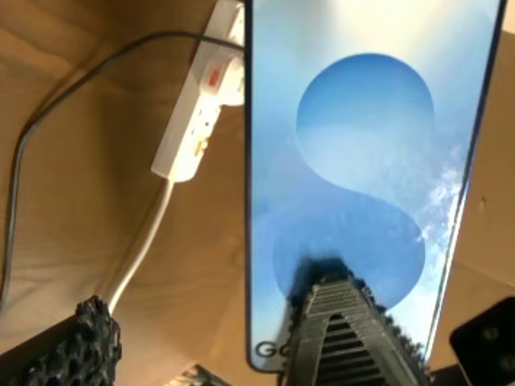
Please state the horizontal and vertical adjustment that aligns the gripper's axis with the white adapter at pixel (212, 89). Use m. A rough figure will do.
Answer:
left 0.12 / down 0.07
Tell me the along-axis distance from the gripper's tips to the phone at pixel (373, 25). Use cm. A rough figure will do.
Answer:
7
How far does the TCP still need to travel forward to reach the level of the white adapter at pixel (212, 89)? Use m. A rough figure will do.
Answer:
0.40
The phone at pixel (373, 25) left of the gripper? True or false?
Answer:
false
